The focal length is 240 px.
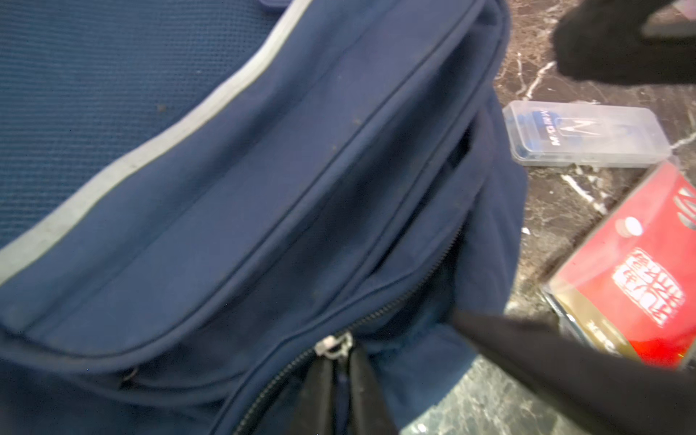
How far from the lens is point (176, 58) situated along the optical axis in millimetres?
83

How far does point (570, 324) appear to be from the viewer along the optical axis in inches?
5.61

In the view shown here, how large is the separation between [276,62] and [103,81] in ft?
0.18

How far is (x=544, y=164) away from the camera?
0.18 meters

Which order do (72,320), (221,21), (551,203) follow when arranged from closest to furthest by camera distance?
(72,320) → (221,21) → (551,203)

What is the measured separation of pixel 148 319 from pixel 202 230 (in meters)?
0.03

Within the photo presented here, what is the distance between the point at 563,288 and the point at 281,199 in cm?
17.5

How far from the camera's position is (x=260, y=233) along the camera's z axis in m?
0.07

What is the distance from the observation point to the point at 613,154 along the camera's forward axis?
0.569 ft

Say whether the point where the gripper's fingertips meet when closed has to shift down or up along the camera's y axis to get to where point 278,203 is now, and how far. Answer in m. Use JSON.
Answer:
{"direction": "up", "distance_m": 0.055}

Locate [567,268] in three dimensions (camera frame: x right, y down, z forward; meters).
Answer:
(0.142, 0.030, 0.151)

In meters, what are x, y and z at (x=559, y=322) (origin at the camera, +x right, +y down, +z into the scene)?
(0.131, 0.059, 0.144)

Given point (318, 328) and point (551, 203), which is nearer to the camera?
point (318, 328)

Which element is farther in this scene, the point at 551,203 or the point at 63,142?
the point at 551,203

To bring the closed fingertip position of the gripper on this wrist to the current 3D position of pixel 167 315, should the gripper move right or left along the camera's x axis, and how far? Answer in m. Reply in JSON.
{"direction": "left", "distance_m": 0.045}

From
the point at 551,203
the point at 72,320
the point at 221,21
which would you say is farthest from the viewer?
the point at 551,203

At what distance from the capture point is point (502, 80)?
202mm

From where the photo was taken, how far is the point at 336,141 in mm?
76

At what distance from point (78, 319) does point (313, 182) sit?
0.07 meters

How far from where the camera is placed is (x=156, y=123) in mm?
78

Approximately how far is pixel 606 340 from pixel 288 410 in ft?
0.59

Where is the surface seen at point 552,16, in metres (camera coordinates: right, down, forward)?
(0.208, -0.182, 0.237)

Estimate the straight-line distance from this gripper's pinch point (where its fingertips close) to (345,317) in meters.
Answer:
0.03

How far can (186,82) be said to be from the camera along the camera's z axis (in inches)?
3.22

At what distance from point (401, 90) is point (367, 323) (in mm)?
75

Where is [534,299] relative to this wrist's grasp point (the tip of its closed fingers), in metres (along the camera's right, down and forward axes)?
(0.121, -0.003, 0.055)

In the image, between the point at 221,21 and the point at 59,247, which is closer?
the point at 59,247
